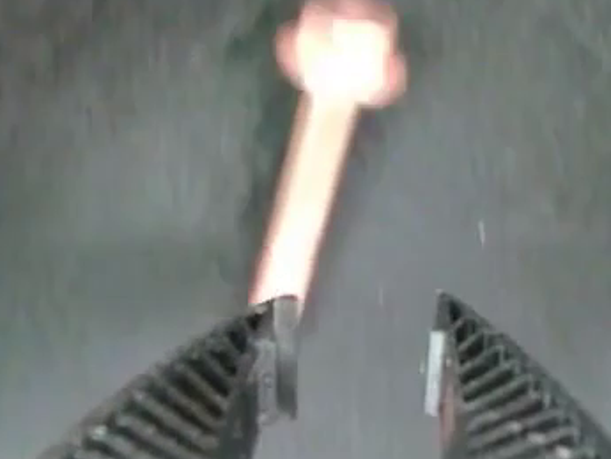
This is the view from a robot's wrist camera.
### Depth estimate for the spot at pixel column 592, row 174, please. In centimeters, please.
Measured from the camera, the spot at pixel column 592, row 174 is 16.1 centimeters away.

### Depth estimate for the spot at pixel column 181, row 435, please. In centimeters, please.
Measured from the camera, the spot at pixel column 181, row 435 is 9.9 centimeters away.

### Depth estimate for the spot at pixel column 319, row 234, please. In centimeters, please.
Measured from the camera, the spot at pixel column 319, row 234 is 16.6 centimeters away.

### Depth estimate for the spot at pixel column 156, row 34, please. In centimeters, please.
Measured from the camera, the spot at pixel column 156, row 34 is 14.3 centimeters away.

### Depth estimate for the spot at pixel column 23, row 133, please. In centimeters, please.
Measured from the camera, the spot at pixel column 23, row 133 is 15.4 centimeters away.

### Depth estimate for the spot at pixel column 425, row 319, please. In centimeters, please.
Measured from the camera, the spot at pixel column 425, row 319 is 18.4 centimeters away.

